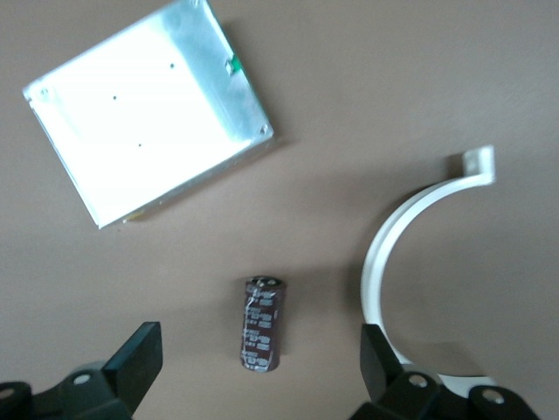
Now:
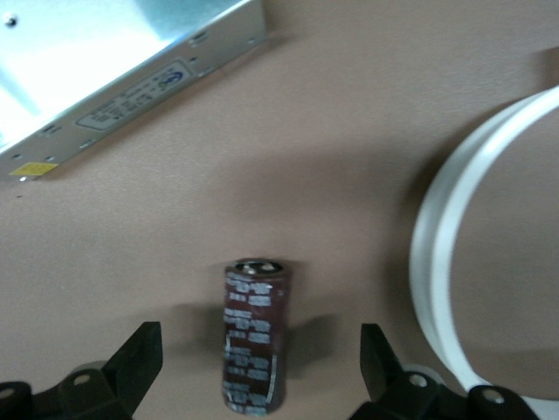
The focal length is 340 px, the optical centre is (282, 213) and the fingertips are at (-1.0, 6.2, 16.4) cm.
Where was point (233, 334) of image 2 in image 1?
[249, 322]
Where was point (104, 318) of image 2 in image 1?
[165, 309]
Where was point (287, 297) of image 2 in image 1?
[283, 300]
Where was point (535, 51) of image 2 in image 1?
[442, 155]
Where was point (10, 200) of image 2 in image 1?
[113, 233]
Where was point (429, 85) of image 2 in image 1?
[376, 172]
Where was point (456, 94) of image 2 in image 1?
[394, 178]
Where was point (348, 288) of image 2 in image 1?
[322, 291]
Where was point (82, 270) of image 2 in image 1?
[154, 278]
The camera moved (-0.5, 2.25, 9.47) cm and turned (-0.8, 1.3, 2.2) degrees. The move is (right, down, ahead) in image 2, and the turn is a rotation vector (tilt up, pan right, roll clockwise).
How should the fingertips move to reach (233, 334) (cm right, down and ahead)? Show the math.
Match in image 1: (249, 322)
Lens distortion: small
Without the rotation = (249, 322) rotated by (0.8, -1.3, -2.2) degrees = (245, 318)
Parallax in y = 318 − 334 = -16 px
Pixels from centre = 318 − 213 = 105 px
Depth = (focal length × move down − pixels from centre × move ahead) / parallax = (340 × 2.25 − 105 × 9.47) / (-16) = (765 − 994.35) / (-16) = -229.35 / (-16) = 14.3 cm
Right of the camera = (x − centre x) × depth / focal length = (233 − 282) × 14.3 / 340 = -2.1 cm
Down from the camera = (y − centre y) × depth / focal length = (334 − 213) × 14.3 / 340 = 5.1 cm
Offset = (right, down, depth) − fingertips = (-2.1, 5.1, 14.3) − (-1.0, 6.2, 16.4) = (-1.1, -1.1, -2.1) cm
If I closed now, would that point be between the fingertips? maybe
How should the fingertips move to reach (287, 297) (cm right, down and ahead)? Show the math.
Match in image 1: (283, 300)
Lens distortion: small
Without the rotation = (283, 300) rotated by (0.8, -1.3, -2.2) degrees = (279, 295)
Parallax in x = 279 − 287 = -8 px, too small to triangulate
Estimated depth ≈ 14.5 cm
Right of the camera = (x − centre x) × depth / focal length = (287 − 282) × 14.5 / 340 = 0.2 cm
Down from the camera = (y − centre y) × depth / focal length = (297 − 213) × 14.5 / 340 = 3.6 cm
Offset = (right, down, depth) − fingertips = (0.2, 3.6, 14.5) − (-1.0, 6.2, 16.4) = (1.2, -2.6, -1.9) cm
If I closed now, would that point be between the fingertips? no
